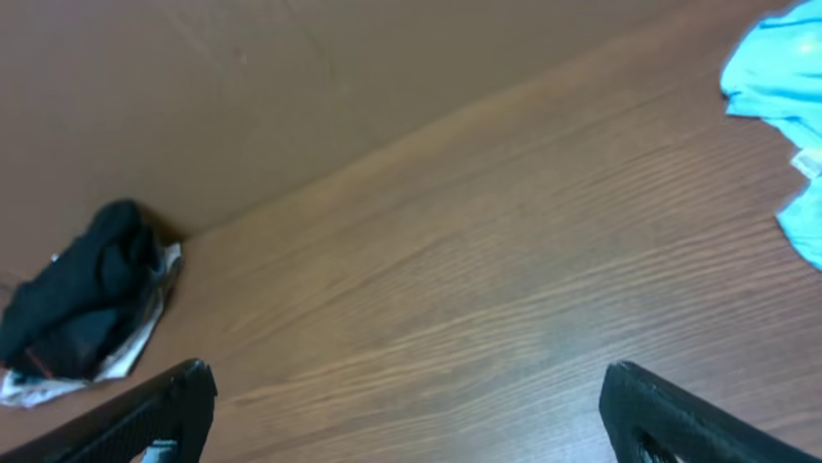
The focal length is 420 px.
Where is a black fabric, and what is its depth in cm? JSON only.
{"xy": [75, 310], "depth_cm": 61.1}
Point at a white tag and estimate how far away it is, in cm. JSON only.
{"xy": [805, 161], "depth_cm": 38.8}
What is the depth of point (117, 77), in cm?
58.9
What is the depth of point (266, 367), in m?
0.533
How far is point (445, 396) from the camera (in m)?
0.407
